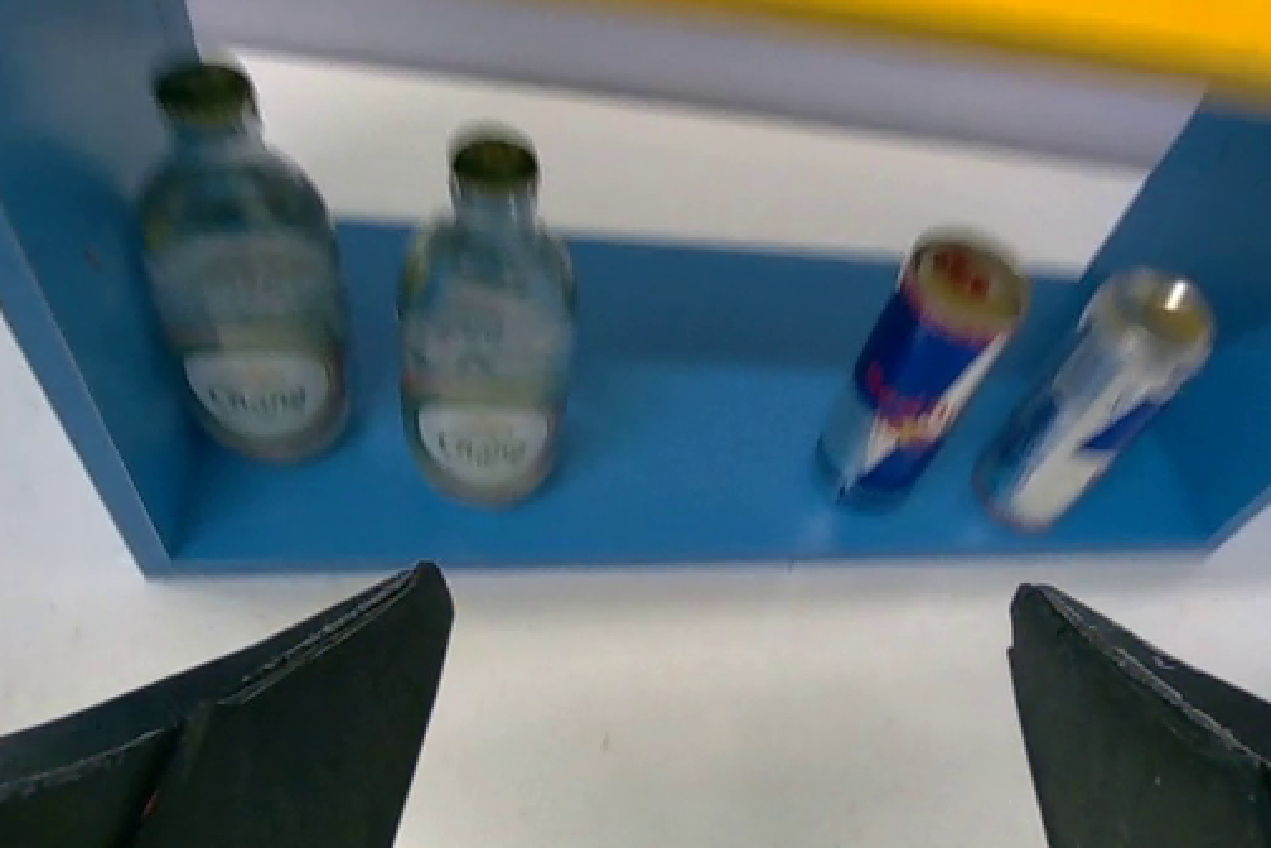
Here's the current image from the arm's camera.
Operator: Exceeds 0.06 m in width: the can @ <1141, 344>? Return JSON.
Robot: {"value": false}
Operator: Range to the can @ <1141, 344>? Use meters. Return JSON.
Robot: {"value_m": 0.395}
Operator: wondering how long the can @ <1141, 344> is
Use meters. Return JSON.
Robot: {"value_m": 0.141}
